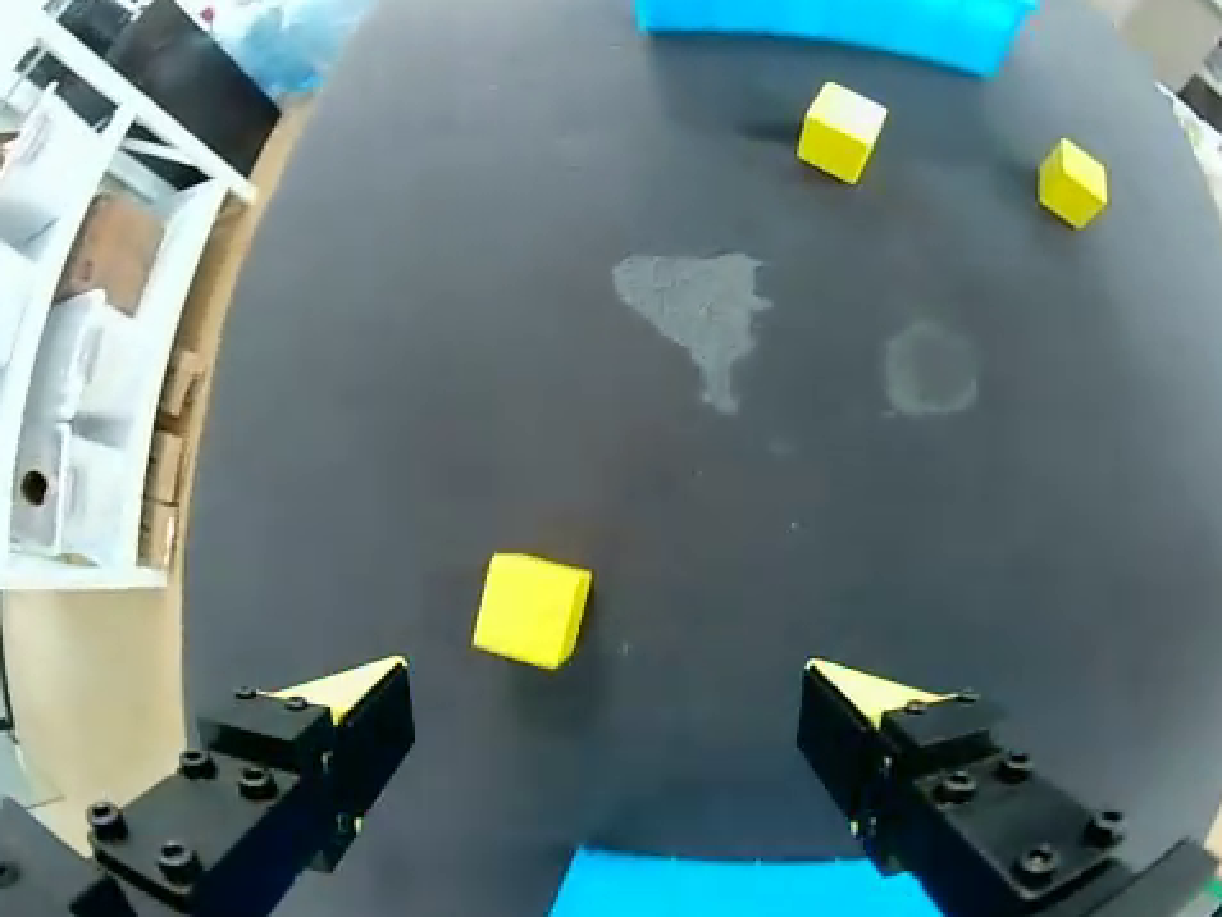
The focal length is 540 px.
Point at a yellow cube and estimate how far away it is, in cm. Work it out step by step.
Location: (531, 613)
Edges: (483, 598), (580, 622)
Size in pixels = √((580 - 483)² + (622 - 598)²) = 100 px
True size ≈ 3.3 cm
Depth = focal length · true size / size in pixels = 540 · 3.3 / 100 = 17.8 cm
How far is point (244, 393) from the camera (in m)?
0.23
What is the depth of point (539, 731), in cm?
19.1
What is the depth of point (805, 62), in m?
0.21
